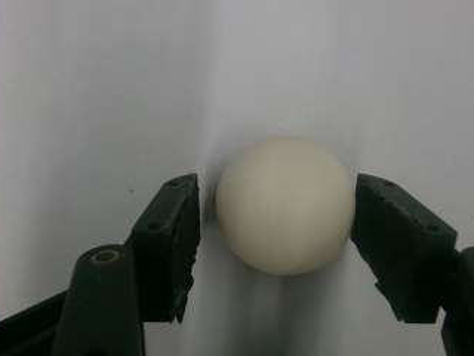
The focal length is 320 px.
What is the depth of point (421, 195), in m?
0.119
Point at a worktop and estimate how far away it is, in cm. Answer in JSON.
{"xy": [46, 89], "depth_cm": 12.5}
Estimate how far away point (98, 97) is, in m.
0.124
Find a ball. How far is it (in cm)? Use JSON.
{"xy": [285, 205], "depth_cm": 8.5}
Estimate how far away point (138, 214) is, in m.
0.125
